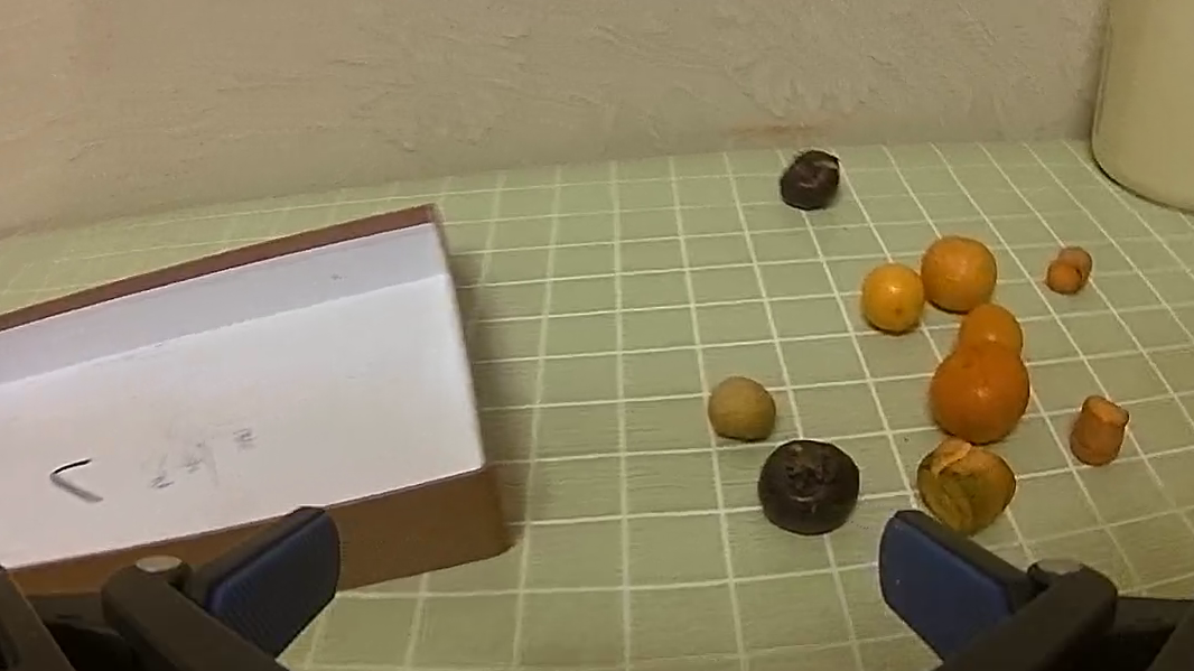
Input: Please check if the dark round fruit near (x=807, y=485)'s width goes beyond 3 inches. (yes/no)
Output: No
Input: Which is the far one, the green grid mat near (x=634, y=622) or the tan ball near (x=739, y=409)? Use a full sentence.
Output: Of the green grid mat near (x=634, y=622) and the tan ball near (x=739, y=409), the one with the larger depth is the tan ball.
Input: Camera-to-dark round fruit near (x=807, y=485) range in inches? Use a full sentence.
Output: The image puts the dark round fruit near (x=807, y=485) at a depth of 11.6 inches.
